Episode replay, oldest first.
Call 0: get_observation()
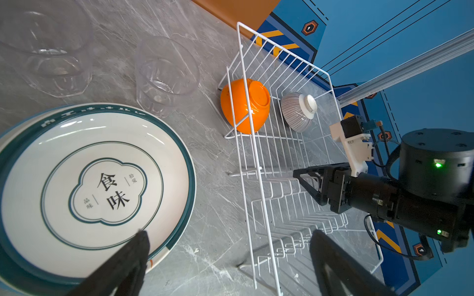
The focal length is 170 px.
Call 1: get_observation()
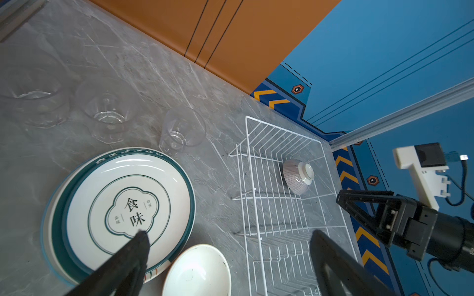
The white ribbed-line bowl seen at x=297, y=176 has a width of 97 mm.
